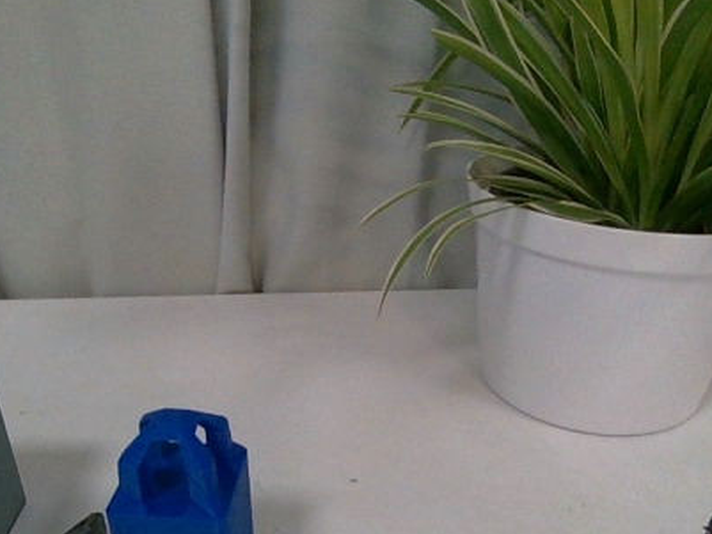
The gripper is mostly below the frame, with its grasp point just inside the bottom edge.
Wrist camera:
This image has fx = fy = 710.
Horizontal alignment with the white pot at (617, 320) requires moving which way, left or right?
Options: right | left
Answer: right
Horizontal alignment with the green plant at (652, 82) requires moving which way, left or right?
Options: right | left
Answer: right
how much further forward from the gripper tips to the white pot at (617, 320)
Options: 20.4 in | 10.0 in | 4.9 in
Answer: 10.0 in
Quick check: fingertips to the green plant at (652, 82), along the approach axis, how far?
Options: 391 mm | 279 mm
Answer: 279 mm
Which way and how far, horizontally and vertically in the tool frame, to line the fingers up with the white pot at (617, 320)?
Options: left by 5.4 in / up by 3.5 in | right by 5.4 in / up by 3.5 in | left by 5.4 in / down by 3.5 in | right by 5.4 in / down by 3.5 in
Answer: right by 5.4 in / down by 3.5 in
